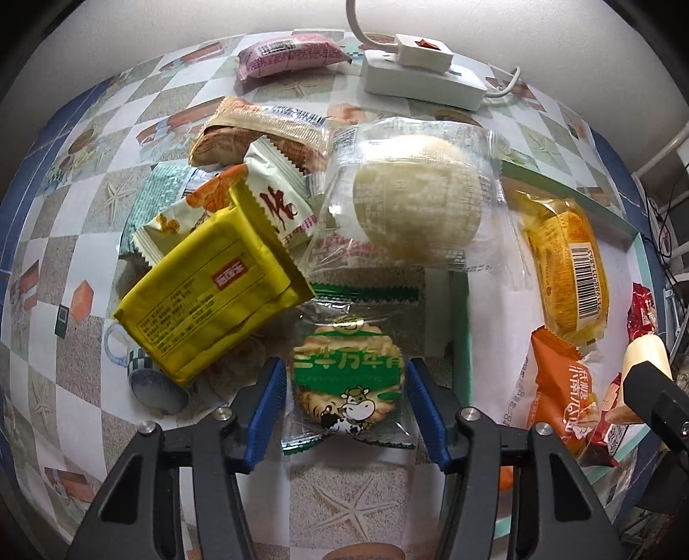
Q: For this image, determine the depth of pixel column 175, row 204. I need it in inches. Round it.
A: About 4 inches.
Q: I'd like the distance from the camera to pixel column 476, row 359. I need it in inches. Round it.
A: I'd say 5 inches.
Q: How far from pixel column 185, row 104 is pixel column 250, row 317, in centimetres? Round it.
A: Around 23 centimetres, point to point.
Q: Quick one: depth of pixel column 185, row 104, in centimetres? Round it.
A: 17 centimetres, roughly.
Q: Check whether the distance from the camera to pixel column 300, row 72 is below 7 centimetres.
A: no
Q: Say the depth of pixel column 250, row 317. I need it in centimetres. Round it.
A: It's 11 centimetres away.
